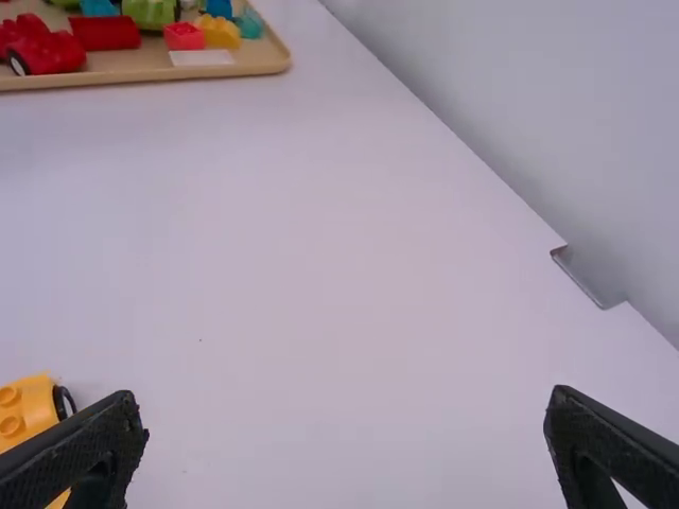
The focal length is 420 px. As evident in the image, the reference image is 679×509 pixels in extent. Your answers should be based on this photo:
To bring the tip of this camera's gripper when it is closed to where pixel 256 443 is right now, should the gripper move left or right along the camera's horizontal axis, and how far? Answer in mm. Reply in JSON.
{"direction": "left", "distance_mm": 46}

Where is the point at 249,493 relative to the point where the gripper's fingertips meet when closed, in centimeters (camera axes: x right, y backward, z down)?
(-4.6, -11.2, 8.3)

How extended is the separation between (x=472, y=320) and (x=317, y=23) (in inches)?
20.41

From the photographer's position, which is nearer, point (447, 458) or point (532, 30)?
point (447, 458)

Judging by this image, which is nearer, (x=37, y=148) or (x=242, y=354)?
(x=242, y=354)

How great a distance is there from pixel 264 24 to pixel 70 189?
36.3cm

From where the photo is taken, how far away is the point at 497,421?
0.833ft

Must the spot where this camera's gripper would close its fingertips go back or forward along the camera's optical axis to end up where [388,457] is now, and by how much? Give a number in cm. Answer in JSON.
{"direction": "forward", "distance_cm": 13.5}

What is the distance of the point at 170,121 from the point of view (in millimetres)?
396

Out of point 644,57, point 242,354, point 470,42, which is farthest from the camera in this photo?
point 470,42

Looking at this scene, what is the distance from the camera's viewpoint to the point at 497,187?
16.40 inches

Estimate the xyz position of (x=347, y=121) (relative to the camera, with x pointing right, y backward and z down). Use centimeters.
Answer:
(0.7, -44.8, -14.9)

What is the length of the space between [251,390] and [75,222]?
0.184m

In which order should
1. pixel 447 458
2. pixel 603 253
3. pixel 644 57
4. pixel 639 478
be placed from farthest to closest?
pixel 603 253
pixel 644 57
pixel 447 458
pixel 639 478

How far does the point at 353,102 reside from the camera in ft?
1.566

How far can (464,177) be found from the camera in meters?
0.416

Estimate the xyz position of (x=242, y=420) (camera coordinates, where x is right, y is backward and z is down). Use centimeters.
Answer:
(-5.4, -22.9, 8.9)

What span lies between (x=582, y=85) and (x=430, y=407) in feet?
1.009

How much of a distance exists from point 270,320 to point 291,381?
4.4 centimetres

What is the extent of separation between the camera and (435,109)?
1.722 feet

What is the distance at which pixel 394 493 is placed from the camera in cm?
21.8

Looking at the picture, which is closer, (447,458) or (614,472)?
(614,472)

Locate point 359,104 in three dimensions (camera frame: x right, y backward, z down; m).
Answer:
(0.021, -0.476, -0.178)

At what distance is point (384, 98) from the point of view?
19.51 inches

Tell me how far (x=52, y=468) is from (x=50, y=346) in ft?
0.688

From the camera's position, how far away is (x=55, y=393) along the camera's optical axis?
0.648 feet

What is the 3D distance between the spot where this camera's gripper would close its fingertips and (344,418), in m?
0.156
